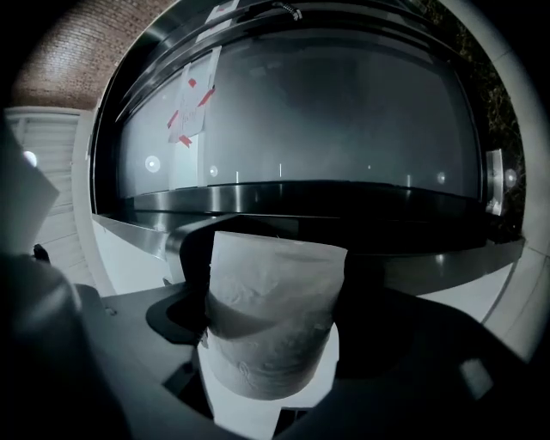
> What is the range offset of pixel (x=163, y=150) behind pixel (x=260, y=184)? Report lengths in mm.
108 mm
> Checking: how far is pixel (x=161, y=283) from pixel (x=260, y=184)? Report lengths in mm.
524 mm
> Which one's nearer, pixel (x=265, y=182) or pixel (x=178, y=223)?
pixel (x=265, y=182)
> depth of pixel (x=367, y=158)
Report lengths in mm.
289 mm
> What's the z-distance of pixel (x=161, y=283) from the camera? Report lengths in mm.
372 mm
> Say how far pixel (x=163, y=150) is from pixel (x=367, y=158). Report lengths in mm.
843 mm
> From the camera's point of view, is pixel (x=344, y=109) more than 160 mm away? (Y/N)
Y
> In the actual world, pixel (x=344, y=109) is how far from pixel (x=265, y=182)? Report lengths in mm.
315 mm
